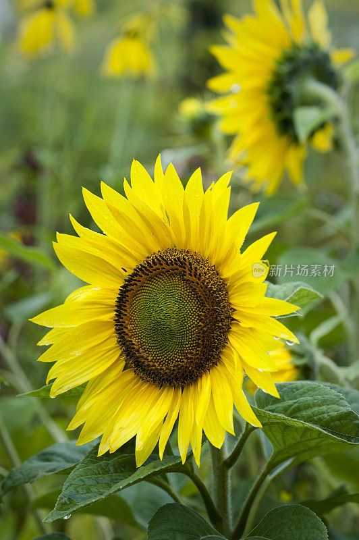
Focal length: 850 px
Figure out the length of the yellow petal at (80, 340). Give it in inches. Digits only.

1.8

How wide should I open the fingers to get around the yellow petal at (80, 340), in inches? Digits only.

0.5

Estimate the brown disk floret at (173, 318)'s real width, not how big it looks in the image. Give it in inches. Digits only.

2.5

How about the sunflower at (164, 316), does it exceed 5 inches across?

yes

